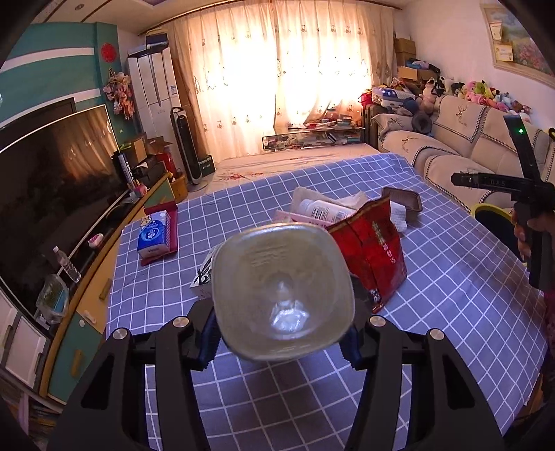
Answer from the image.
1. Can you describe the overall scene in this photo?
This is a living room with a large covered table in the middle and a bright curtained window behind it. A black gripper is in the foreground, several items sit on the table, and a television stands on the left. A light-coloured sofa with stuffed toys along its top is on the right, where a hand holds another black device.
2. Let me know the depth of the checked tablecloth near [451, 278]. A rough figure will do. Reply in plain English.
Somewhere near 200 millimetres.
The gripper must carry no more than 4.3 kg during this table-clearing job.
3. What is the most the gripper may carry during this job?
4.3 kg
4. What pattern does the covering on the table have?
It has a grid of pale lines on a blue background.
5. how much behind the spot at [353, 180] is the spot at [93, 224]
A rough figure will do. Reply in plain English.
729 millimetres.
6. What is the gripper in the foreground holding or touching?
It is holding a pale, rounded object that looks like a bowl or cup.
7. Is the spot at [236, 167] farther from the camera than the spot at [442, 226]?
Yes.
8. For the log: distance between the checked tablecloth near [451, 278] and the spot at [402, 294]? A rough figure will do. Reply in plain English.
Approximately 84 millimetres.
